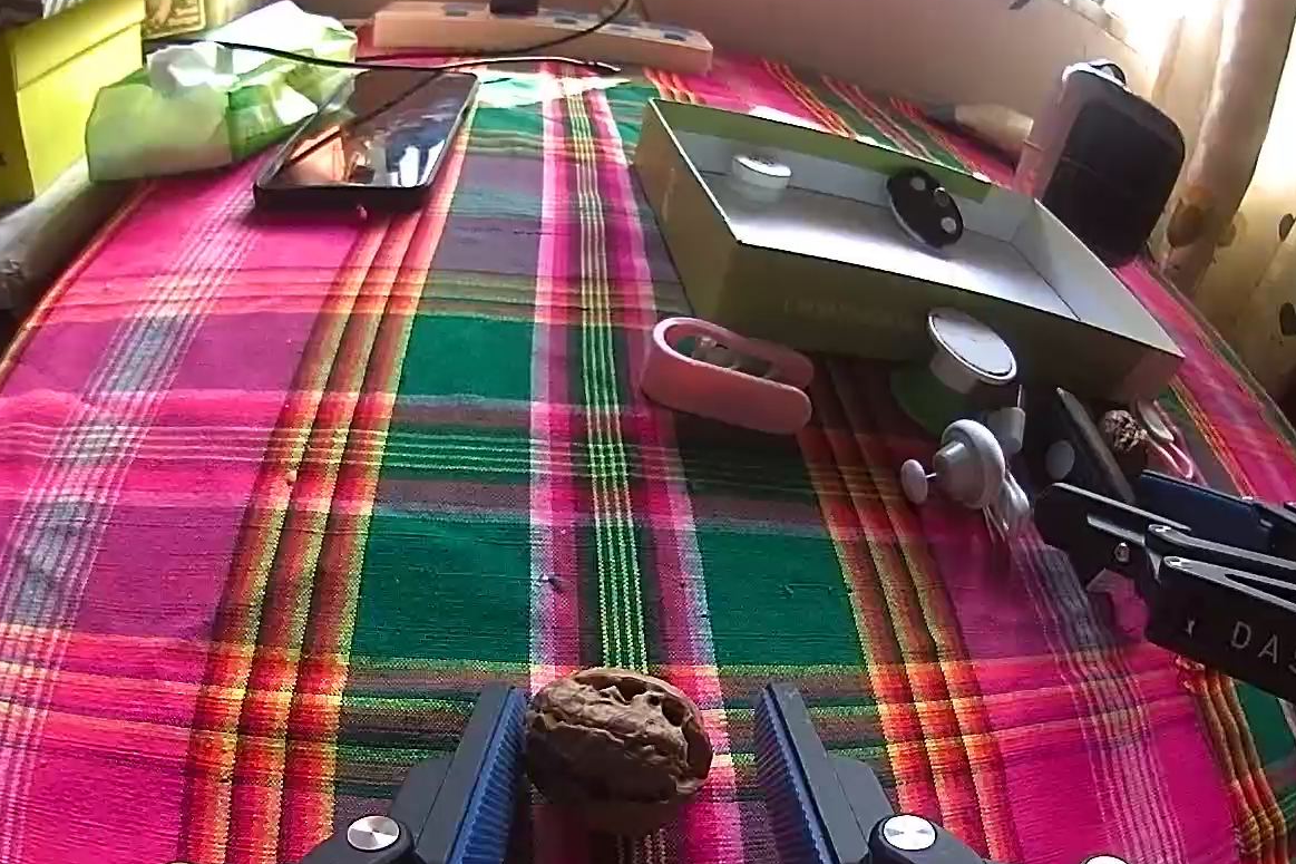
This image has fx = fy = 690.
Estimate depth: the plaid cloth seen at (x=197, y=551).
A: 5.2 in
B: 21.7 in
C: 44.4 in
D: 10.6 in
A
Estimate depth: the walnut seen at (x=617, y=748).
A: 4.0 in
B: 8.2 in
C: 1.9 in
A
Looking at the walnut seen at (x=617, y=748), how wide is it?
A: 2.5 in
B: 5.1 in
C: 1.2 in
C
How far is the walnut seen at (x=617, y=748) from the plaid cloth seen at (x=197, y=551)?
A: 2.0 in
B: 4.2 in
B
